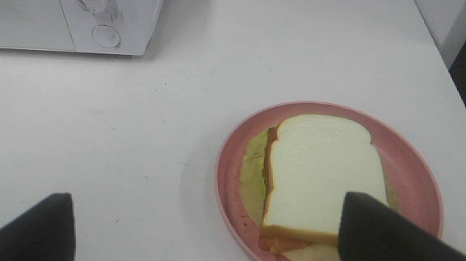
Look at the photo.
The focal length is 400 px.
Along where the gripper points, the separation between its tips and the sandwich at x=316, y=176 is 219mm.
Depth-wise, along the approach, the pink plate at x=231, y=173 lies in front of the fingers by 263mm.
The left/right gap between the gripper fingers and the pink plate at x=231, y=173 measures 30mm right.
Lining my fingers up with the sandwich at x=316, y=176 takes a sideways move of 103mm right.
